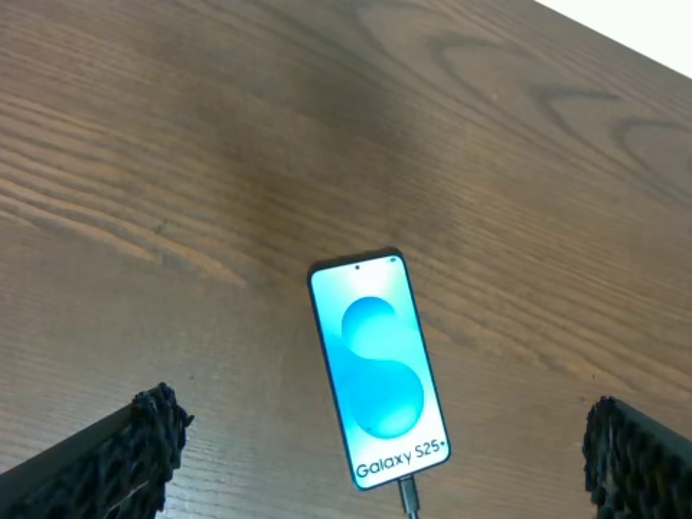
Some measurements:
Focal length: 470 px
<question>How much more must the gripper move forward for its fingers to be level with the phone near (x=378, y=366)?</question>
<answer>0.197 metres</answer>
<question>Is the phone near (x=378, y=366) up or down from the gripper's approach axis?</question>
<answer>down</answer>
